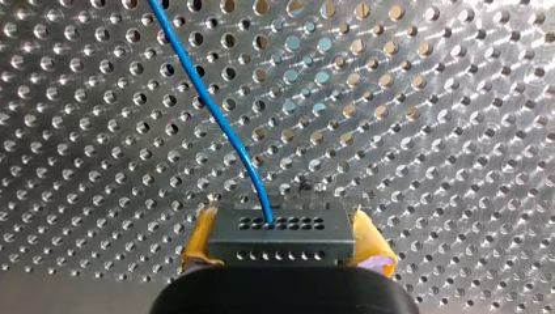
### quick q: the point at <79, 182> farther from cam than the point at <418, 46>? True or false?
True

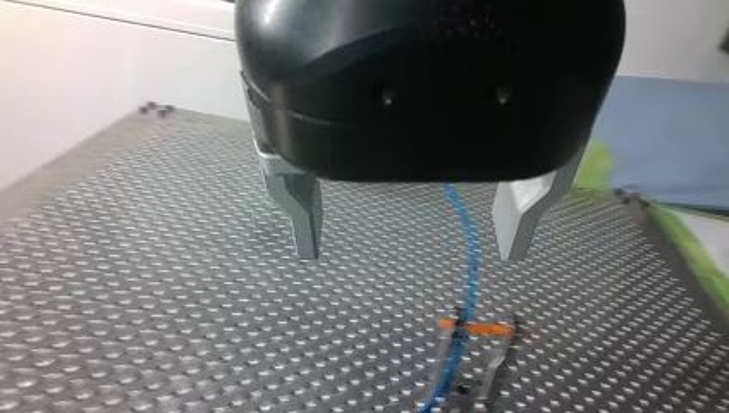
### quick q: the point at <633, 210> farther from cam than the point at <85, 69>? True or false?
False

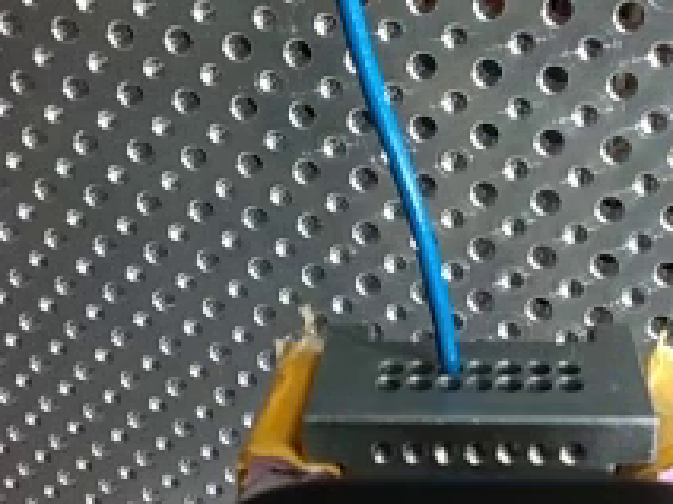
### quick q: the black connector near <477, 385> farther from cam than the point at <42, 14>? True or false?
False

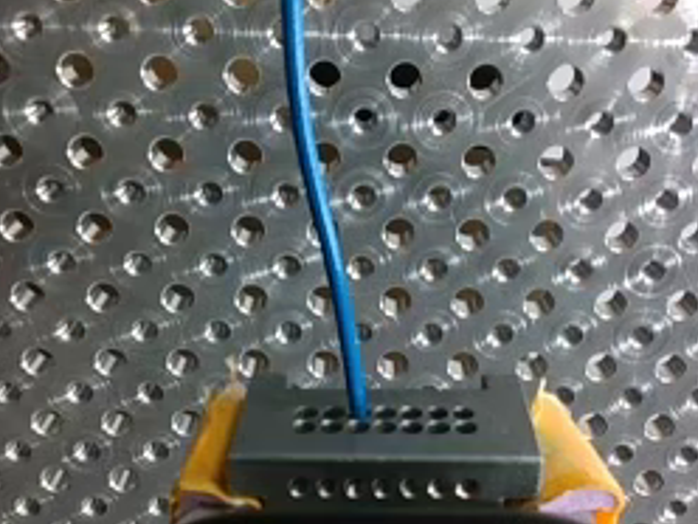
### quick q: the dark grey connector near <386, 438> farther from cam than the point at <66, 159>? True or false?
False

